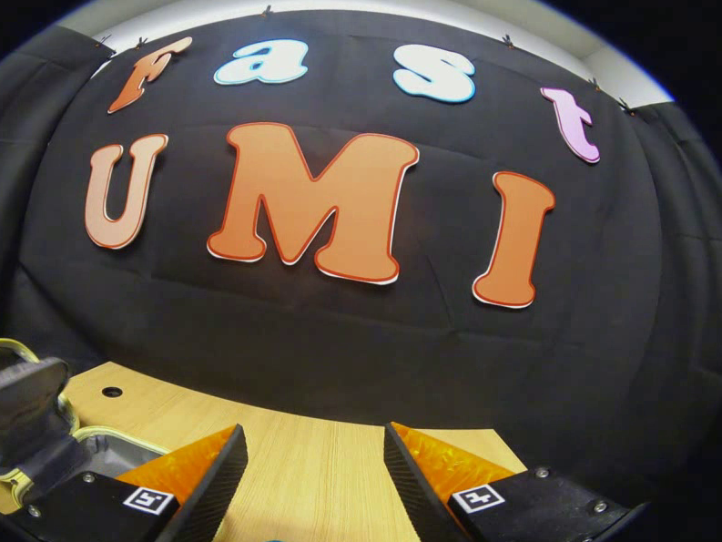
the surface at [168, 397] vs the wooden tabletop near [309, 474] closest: The wooden tabletop near [309, 474]
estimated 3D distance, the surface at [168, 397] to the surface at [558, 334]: 0.896 m
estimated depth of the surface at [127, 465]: 0.240 m
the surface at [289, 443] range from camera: 0.463 m
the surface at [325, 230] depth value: 0.495 m
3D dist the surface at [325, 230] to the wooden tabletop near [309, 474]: 0.489 m
